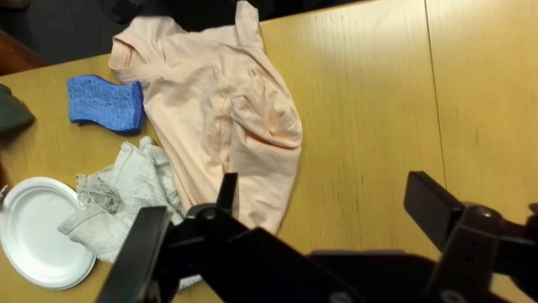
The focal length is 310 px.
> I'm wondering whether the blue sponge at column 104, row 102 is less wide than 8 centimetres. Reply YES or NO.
YES
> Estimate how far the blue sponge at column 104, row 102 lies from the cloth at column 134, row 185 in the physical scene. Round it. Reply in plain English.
The cloth at column 134, row 185 and the blue sponge at column 104, row 102 are 13 centimetres apart.
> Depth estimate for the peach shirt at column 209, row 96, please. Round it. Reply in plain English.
The camera sees the peach shirt at column 209, row 96 at a depth of 41 centimetres.
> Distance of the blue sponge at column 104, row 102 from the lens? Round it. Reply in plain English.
Looking through the camera, the blue sponge at column 104, row 102 is about 42 centimetres away.
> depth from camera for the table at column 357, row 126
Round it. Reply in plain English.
Along the camera's viewing axis, the table at column 357, row 126 is 39 centimetres out.
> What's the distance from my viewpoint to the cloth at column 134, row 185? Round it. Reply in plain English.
From the viewpoint of this photo, the cloth at column 134, row 185 is 39 centimetres away.
